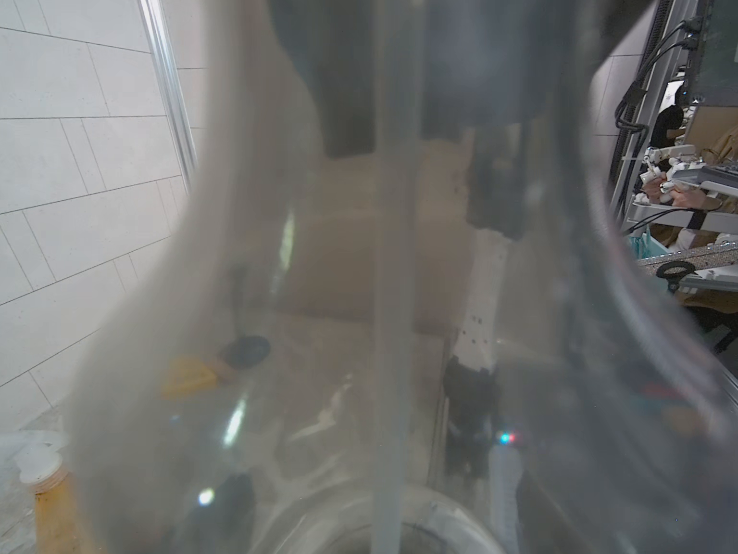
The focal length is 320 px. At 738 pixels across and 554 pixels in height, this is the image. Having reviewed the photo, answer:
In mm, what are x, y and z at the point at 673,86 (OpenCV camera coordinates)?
(488, -284, 499)

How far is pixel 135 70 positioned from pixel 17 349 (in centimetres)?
56.0

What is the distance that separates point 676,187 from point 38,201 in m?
1.12

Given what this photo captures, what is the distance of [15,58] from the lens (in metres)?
0.56

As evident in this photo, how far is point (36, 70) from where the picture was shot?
58.4 cm

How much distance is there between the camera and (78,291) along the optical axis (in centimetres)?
67.2

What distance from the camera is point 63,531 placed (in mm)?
351

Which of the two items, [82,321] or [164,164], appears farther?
[164,164]

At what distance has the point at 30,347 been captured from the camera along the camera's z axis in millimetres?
611

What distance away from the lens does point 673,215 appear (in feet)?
1.91

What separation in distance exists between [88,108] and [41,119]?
83mm

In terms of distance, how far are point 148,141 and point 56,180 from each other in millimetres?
205

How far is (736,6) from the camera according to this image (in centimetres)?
41.2

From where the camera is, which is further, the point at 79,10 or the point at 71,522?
the point at 79,10

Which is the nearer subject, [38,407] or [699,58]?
[699,58]

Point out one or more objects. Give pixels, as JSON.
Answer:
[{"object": "dip tube", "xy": [391, 334]}]

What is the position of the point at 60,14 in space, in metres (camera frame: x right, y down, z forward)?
(-0.535, -0.429, 0.608)

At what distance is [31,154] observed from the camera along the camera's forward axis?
586 mm
